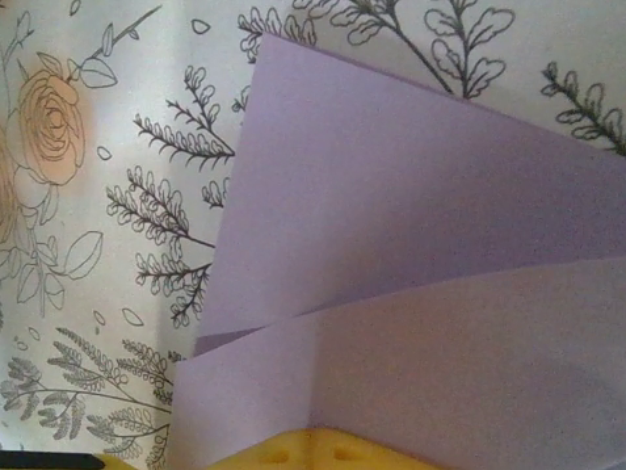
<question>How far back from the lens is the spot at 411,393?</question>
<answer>approximately 7.6 centimetres</answer>
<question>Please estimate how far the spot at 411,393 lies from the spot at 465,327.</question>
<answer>approximately 1.4 centimetres</answer>
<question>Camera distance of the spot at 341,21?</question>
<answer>approximately 7.5 centimetres</answer>
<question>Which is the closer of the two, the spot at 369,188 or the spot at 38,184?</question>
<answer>the spot at 369,188</answer>
